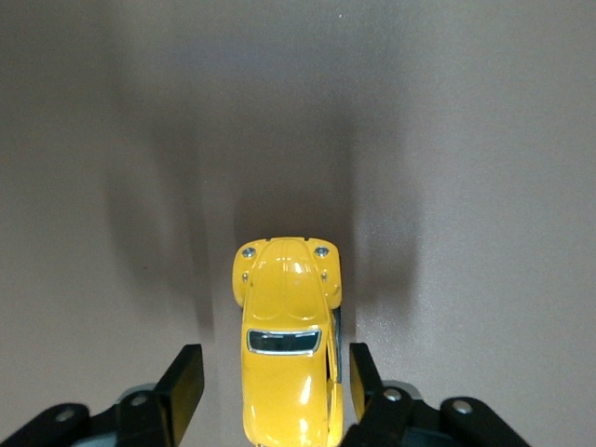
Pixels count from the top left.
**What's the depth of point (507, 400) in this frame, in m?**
Looks like 0.161 m.

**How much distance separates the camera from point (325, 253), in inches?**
Roughly 5.7 in.

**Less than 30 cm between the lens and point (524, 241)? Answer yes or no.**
Yes

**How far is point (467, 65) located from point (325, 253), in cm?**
That's roughly 9.3 cm.

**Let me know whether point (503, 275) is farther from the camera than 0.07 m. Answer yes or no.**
Yes

